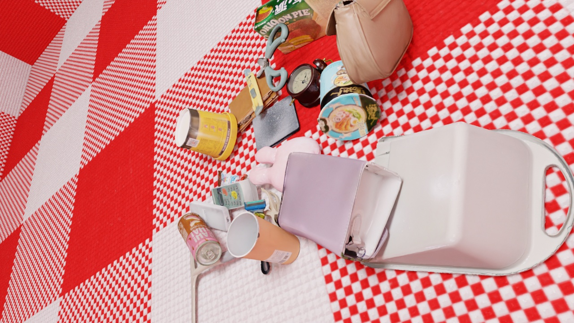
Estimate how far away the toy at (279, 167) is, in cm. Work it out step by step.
Opposite edges: (256, 185), (305, 136)
Actual span across the line of sight: about 13.8 cm
Span in the image = sqrt((305 - 256)^2 + (185 - 136)^2) = 69 px
Focal length: about 410 px
Depth = focal length * actual span / span in the image = 410 * 13.8 / 69 = 82.0 cm
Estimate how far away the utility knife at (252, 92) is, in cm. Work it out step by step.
Opposite edges: (248, 68), (259, 113)
Actual span across the line of sight: about 10.9 cm
Span in the image = sqrt((259 - 248)^2 + (113 - 68)^2) = 46 px
Depth = focal length * actual span / span in the image = 410 * 10.9 / 46 = 97.2 cm
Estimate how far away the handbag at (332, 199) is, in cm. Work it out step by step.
Opposite edges: (282, 188), (389, 217)
Actual span across the line of sight: about 17.9 cm
Span in the image = sqrt((389 - 282)^2 + (217 - 188)^2) = 111 px
Depth = focal length * actual span / span in the image = 410 * 17.9 / 111 = 66.1 cm
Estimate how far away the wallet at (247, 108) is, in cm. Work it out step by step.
Opposite edges: (237, 129), (277, 93)
Actual span across the line of sight: about 13.0 cm
Span in the image = sqrt((277 - 237)^2 + (129 - 93)^2) = 54 px
Depth = focal length * actual span / span in the image = 410 * 13.0 / 54 = 98.7 cm
